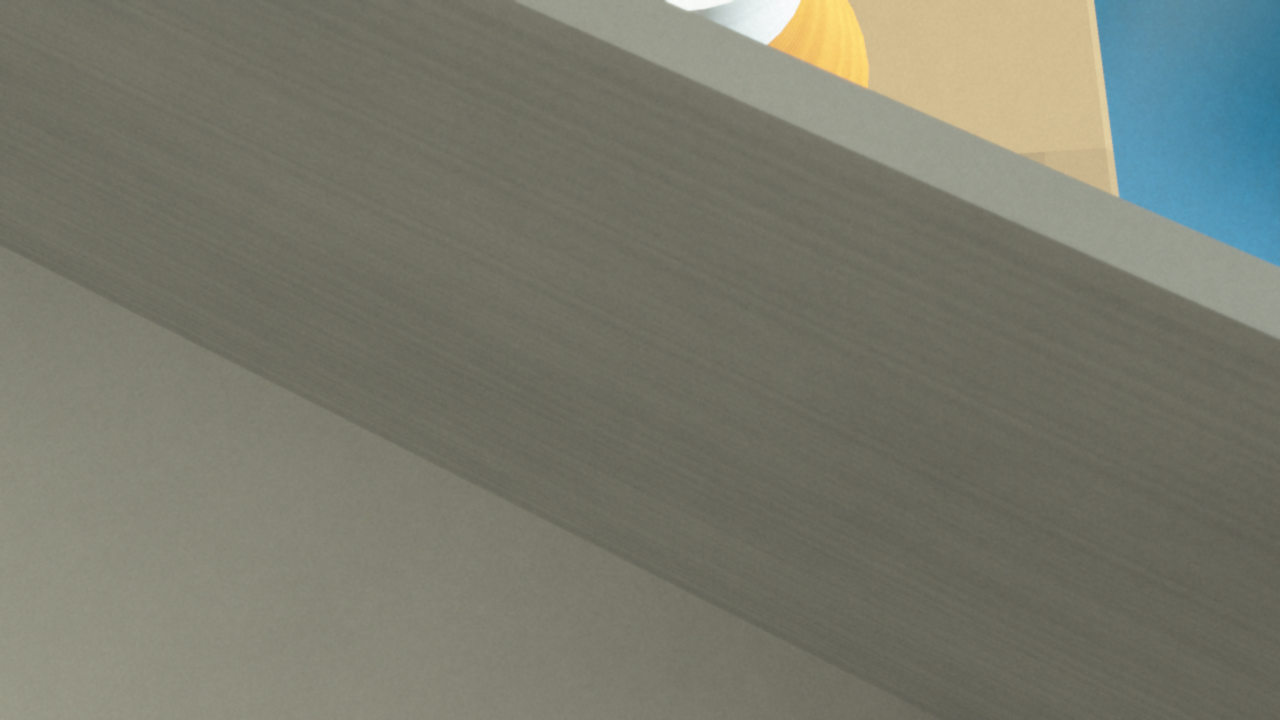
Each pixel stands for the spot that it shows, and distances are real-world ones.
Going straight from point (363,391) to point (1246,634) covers 14.0 cm.
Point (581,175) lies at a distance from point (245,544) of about 15.8 cm.
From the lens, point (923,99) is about 29.0 cm away.
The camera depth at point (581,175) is 12.1 cm.
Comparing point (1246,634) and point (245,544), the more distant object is point (245,544).
